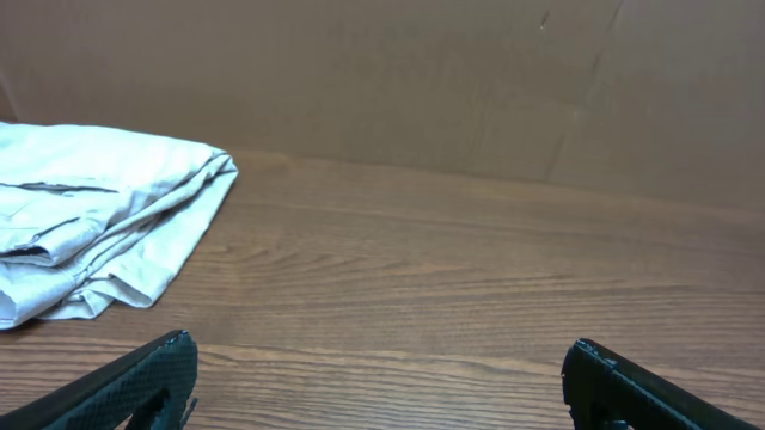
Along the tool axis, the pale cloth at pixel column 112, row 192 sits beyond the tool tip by 0.254 metres.
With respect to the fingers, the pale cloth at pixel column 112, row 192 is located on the left.
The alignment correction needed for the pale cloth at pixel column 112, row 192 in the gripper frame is 0.248 metres left and 0.063 metres down.
